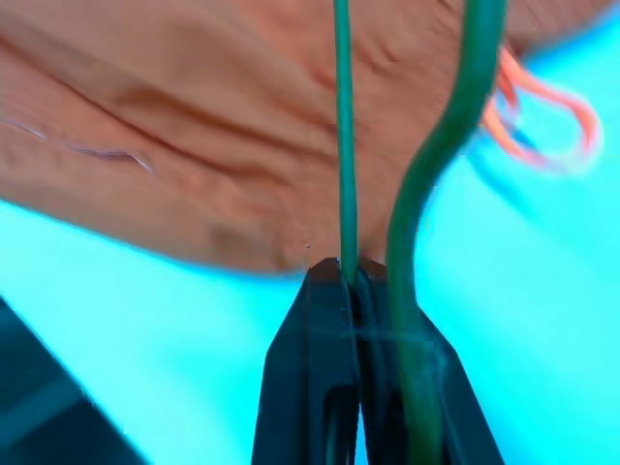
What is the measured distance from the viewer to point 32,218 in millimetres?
128

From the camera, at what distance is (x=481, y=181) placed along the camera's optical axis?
0.142m

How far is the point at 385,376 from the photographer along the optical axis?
2.46 inches

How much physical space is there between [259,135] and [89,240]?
6.7 cm

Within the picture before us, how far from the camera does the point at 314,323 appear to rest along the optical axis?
6.8 cm

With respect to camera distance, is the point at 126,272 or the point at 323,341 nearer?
the point at 323,341

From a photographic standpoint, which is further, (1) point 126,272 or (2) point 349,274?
(1) point 126,272

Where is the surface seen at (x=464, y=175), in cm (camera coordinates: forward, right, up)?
(14.1, 5.9, 2.2)

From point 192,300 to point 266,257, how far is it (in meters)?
0.031

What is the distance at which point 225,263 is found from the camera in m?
0.118

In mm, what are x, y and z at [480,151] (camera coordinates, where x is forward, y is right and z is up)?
(144, 67, 31)

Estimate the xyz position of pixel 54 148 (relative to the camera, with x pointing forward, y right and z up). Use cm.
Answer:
(12.9, -8.6, 2.9)

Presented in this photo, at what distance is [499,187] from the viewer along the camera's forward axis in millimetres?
143

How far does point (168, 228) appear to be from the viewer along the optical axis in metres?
0.120

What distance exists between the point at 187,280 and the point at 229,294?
0.015 meters

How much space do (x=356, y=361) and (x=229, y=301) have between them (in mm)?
71

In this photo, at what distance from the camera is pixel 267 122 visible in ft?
0.418

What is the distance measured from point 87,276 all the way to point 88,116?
56 millimetres

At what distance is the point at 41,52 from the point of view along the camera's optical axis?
131 millimetres

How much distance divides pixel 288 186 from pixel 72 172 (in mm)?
73
